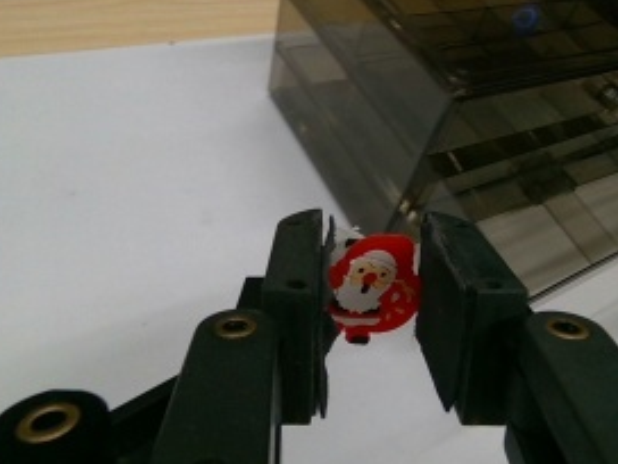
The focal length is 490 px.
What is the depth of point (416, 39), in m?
0.19
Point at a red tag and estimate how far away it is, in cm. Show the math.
Pixel: (373, 278)
Edge pixels: (374, 235), (374, 330)
Apparent size = 330 - 235 = 95 px
Actual size ≈ 2.0 cm
Depth = focal length × actual size / apparent size = 490 × 2.0 / 95 = 10.3 cm
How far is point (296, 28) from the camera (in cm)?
25.2
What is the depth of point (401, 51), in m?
0.19
